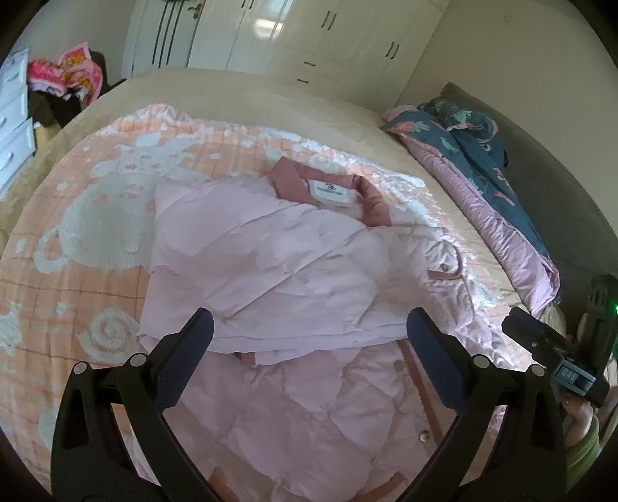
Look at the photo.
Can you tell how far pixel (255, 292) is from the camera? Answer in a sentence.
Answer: Its depth is about 19.3cm.
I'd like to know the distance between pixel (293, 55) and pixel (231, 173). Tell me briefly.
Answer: Straight line: 218.8cm.
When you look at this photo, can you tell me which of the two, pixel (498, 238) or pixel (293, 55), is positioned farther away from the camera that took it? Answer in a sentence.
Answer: Pixel (293, 55) sits farther back.
